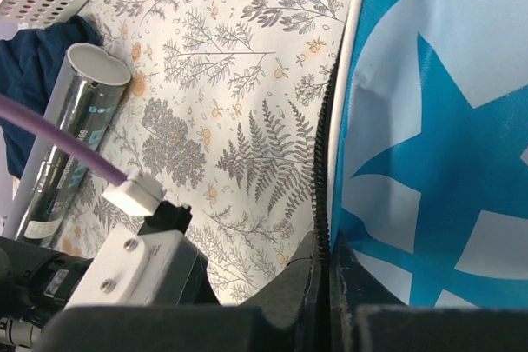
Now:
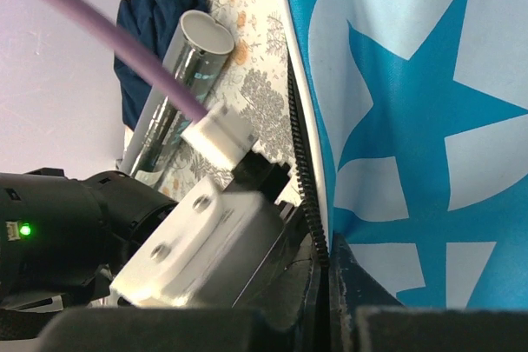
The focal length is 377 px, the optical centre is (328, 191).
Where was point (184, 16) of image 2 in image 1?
[71, 49]
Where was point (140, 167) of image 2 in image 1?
[31, 217]
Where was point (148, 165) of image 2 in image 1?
[42, 214]
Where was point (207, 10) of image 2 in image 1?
[99, 44]
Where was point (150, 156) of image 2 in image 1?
[44, 202]
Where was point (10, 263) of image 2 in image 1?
moved
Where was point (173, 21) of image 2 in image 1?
[60, 56]
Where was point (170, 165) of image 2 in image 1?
[70, 212]
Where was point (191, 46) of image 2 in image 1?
[81, 78]
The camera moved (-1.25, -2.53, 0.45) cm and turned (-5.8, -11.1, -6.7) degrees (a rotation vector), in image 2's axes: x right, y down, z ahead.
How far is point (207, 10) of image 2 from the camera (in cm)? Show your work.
Match in image 1: (99, 44)
Lens distortion: small
With the camera's turn undone = (99, 44) rotated by (5.8, 11.1, 6.7) degrees = (201, -7)
Shift in y = -7 - 10 = -17 px
Pixels from centre = -7 - 191 = -198 px
Depth = (focal length * move down - pixels from centre * move ahead) / shift = (377 * (-2.53) - (-198) * 0.45) / (-17) = (-953.81 - (-89.1)) / (-17) = -864.71 / (-17) = 50.9 cm
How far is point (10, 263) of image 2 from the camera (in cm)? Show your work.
Match in image 1: it moved, so can't triangulate
Estimated depth: about 14.1 cm
